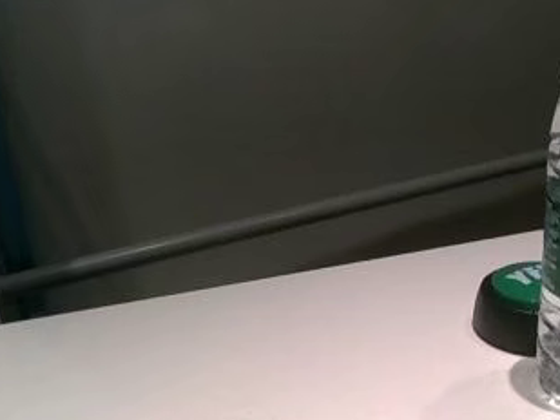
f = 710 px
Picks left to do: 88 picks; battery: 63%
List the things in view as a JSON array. ["white table", "black-and-green button", "clear plastic bottle", "dark bar"]
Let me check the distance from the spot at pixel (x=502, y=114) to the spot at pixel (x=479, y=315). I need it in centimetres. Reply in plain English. Estimated: 77.2 cm.
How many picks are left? There are 88 picks left to do.
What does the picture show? A pale tabletop with a button and a bottle at its right side, in front of a dark background with a slanted bar.
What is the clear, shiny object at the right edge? A plastic bottle
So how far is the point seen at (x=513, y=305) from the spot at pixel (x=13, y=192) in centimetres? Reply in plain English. Just about 72.8 cm.
